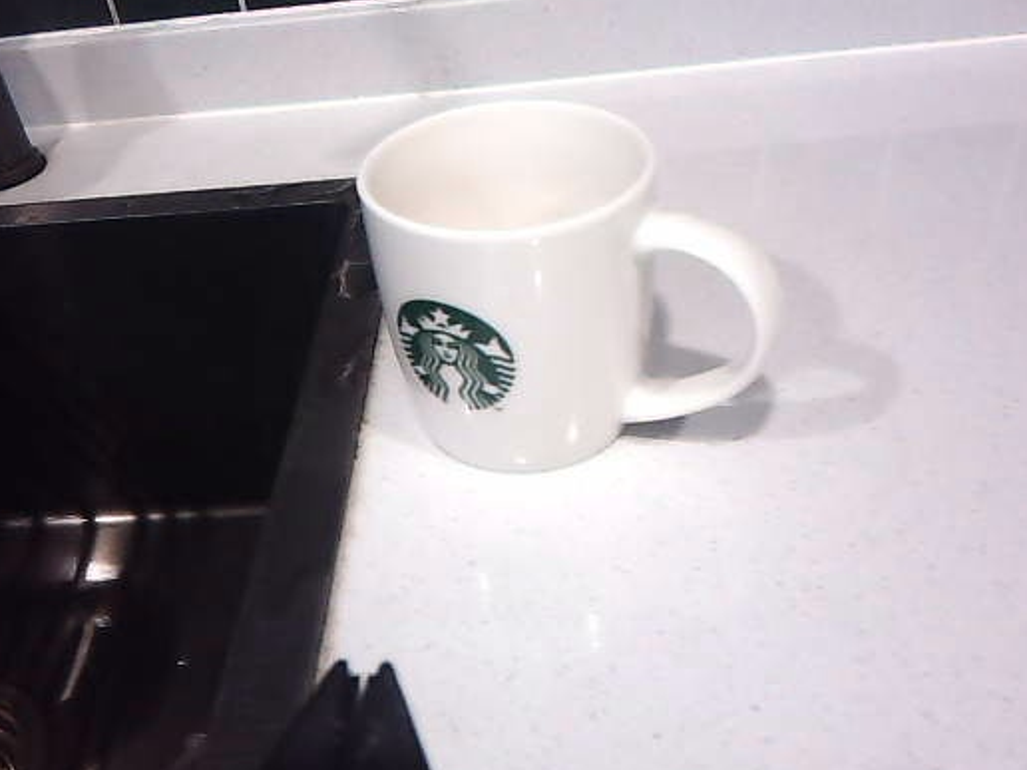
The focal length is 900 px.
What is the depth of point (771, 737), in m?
0.212
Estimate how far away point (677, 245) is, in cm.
24.6
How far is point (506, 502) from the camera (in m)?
0.278
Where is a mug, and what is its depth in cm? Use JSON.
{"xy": [522, 249], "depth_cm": 23.1}
